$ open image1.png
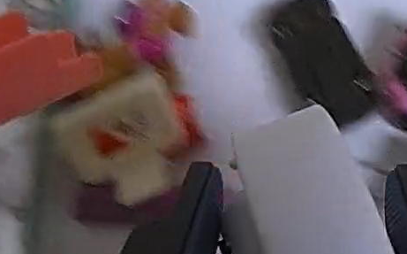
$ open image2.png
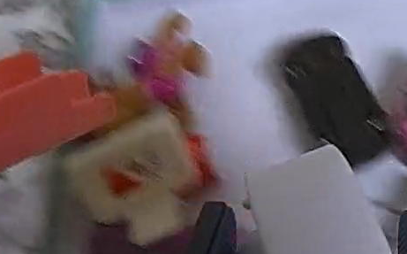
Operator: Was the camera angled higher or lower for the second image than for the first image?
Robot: higher
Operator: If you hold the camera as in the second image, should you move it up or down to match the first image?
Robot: down
